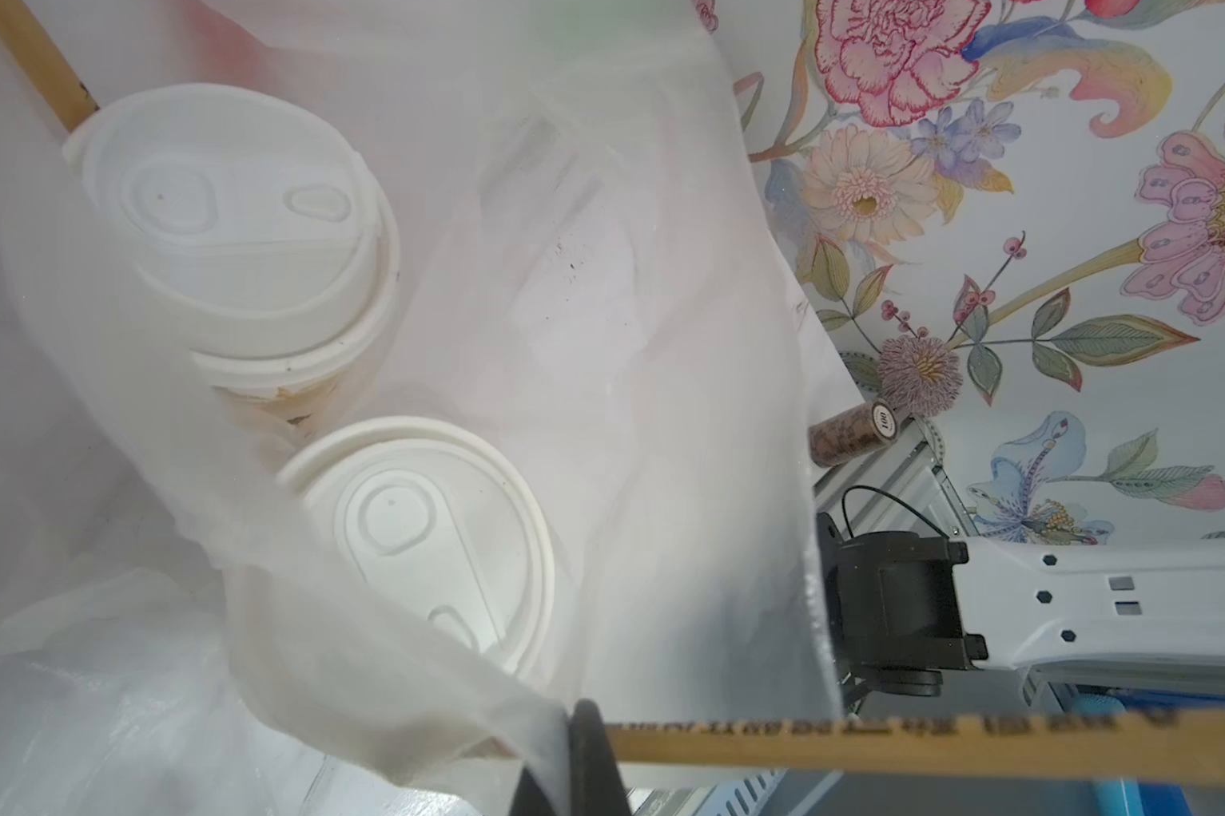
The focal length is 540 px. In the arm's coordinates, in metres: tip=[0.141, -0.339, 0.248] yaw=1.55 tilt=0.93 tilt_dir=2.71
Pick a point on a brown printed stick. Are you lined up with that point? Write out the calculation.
Brown printed stick: pixel (975, 734)
Going straight down, the gripper lands at: (364, 675)
Error right in the picture ≈ 0.029 m
Error up in the picture ≈ 0.005 m, after correcting for the viewing angle (in raw pixels, the point is below the landing spot)
Picture right, in the arm's axes = (cos(yaw), sin(yaw)) = (cos(1.55), sin(1.55)) = (0.021, 1.000)
Picture up, in the arm's axes = (-sin(yaw), cos(yaw)) = (-1.000, 0.021)
Move = error right × picture right + error up × picture up = 0.029 × (0.021, 1.000) + 0.005 × (-1.000, 0.021) = (-0.004, 0.029) m
Goal = tip + move = (0.141, -0.339) + (-0.004, 0.029) = (0.137, -0.310) m
Length of the move = √((-0.004)² + 0.029²) = 0.029 m
Lined up (within 0.02 m)? 0.029 ≥ 0.02, so no
